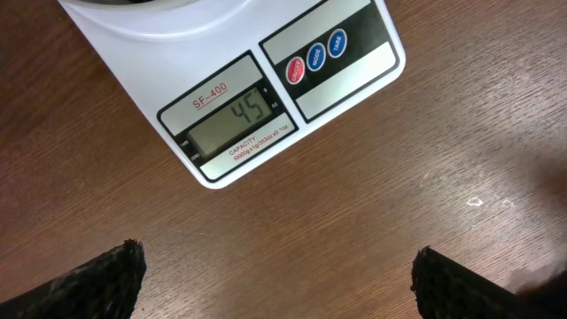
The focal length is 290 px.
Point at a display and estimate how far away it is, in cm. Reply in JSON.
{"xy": [244, 112], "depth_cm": 17.6}
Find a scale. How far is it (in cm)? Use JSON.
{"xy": [239, 71], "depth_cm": 16.7}
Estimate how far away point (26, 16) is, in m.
0.175
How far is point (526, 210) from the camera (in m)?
0.223
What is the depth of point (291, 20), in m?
0.161
